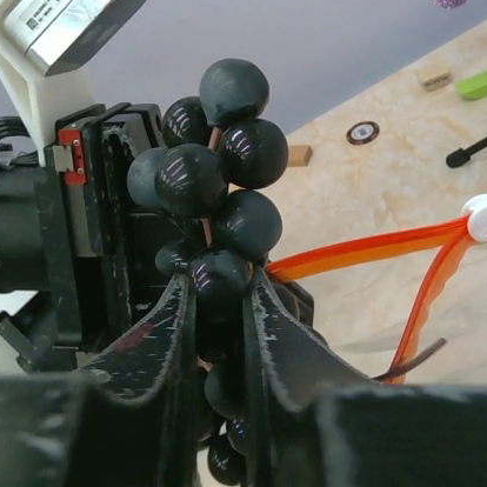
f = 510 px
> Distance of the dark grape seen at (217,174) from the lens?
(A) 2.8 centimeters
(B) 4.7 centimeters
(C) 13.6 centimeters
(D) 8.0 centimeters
(C)
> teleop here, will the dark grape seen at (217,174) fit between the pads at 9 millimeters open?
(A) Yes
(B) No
(B)
